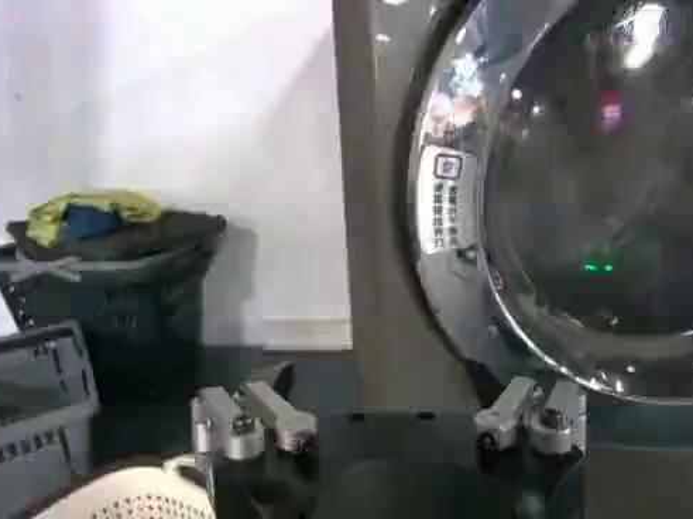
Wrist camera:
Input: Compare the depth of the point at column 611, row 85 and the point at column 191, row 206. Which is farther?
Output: point at column 191, row 206
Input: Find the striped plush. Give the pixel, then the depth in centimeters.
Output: striped plush not found
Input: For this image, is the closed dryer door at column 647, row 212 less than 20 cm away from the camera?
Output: nope
